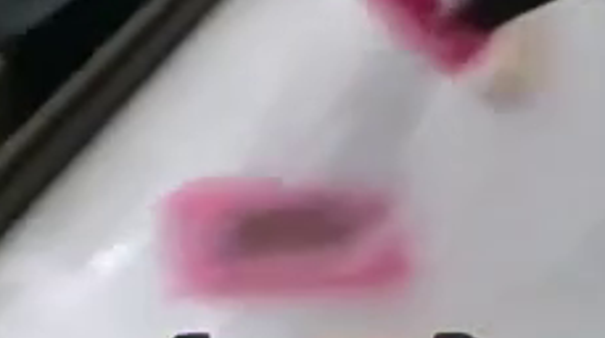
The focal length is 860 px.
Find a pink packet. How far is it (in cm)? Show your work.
Location: (268, 238)
Opposite edges: (167, 236), (405, 236)
Size in the image = 405 - 167 = 238 px
Physical size: about 11.4 cm
Distance from the camera = focal length * physical size / size in the image = 860 * 11.4 / 238 = 41.2 cm
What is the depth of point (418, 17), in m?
0.372
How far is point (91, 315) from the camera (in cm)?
35.9
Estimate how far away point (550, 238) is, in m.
0.429
